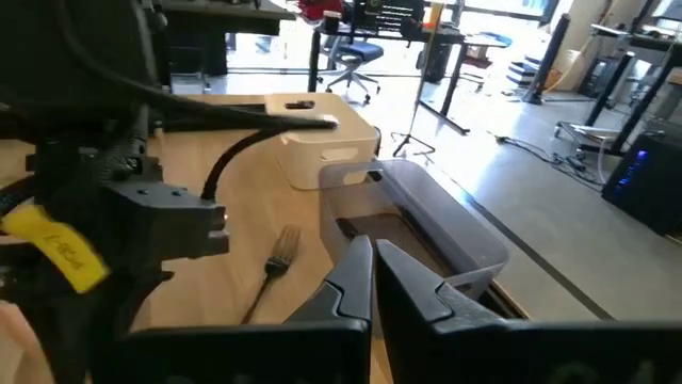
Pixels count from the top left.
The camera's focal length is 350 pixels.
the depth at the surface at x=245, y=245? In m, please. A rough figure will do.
0.40
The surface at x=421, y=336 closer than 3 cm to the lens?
No.
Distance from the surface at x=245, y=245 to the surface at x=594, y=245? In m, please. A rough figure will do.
2.22
